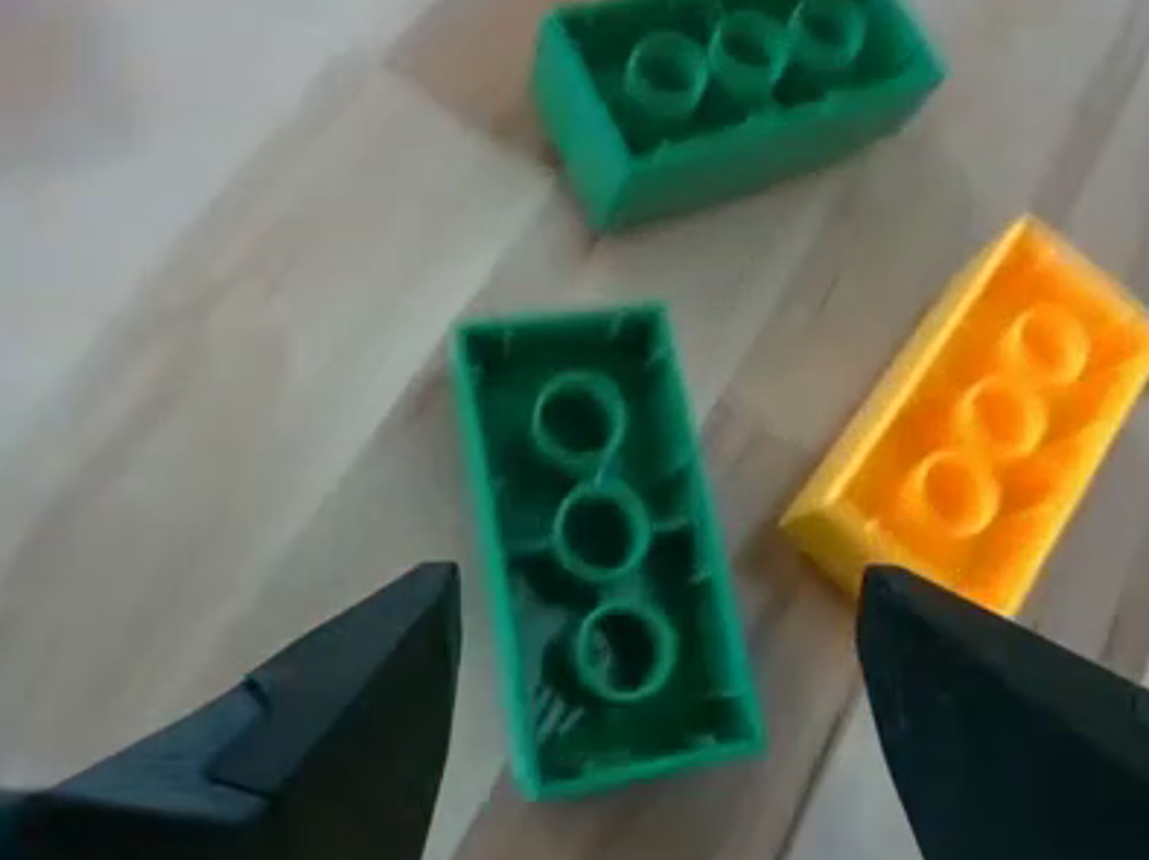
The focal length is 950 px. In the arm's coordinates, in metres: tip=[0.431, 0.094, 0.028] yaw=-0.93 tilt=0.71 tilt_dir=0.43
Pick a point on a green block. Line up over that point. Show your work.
Green block: at (625, 671)
Spot straight below the gripper: (644, 635)
Error right in the image ≈ -0.002 m
Error up in the image ≈ -0.005 m
Image right, in the arm's axes = (cos(yaw), sin(yaw)) = (cos(-0.93), sin(-0.93)) = (0.598, -0.802)
Image up, in the arm's axes = (-sin(yaw), cos(yaw)) = (0.802, 0.598)
Move = error right × image right + error up × image up = -0.002 × (0.598, -0.802) + (-0.005) × (0.802, 0.598) = (-0.005, -0.001) m
New position = tip + move = (0.431, 0.094) + (-0.005, -0.001) = (0.426, 0.093) m
Distance to move = √((-0.005)² + (-0.001)²) = 0.005 m
Already lined up (within 0.02 m)? 0.005 < 0.02, so yes
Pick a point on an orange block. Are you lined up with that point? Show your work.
Orange block: at (943, 494)
Spot straight below the gripper: (644, 635)
Error right in the image ≈ 0.048 m
Error up in the image ≈ 0.023 m
Image right, in the arm's axes = (cos(yaw), sin(yaw)) = (cos(-0.93), sin(-0.93)) = (0.598, -0.802)
Image up, in the arm's axes = (-sin(yaw), cos(yaw)) = (0.802, 0.598)
Move = error right × image right + error up × image up = 0.048 × (0.598, -0.802) + 0.023 × (0.802, 0.598) = (0.047, -0.025) m
New position = tip + move = (0.431, 0.094) + (0.047, -0.025) = (0.478, 0.069) m
Distance to move = √(0.047² + (-0.025)²) = 0.053 m
Lined up (within 0.02 m)? 0.053 ≥ 0.02, so no
